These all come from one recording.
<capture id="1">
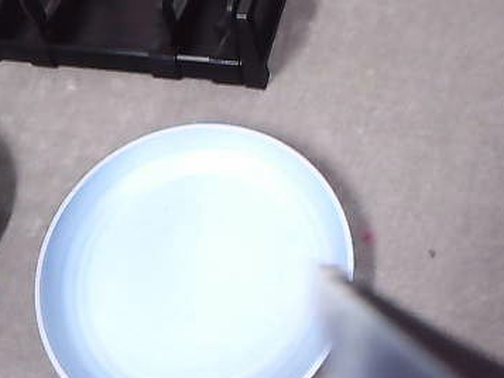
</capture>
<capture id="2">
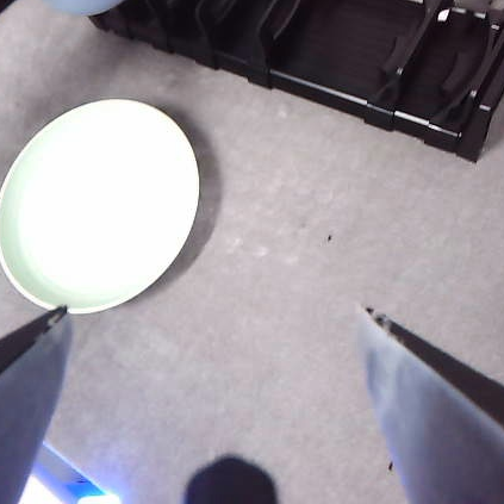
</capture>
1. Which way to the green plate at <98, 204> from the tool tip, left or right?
left
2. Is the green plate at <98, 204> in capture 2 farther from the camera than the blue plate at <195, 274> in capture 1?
yes
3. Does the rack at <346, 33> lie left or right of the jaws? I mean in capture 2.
right
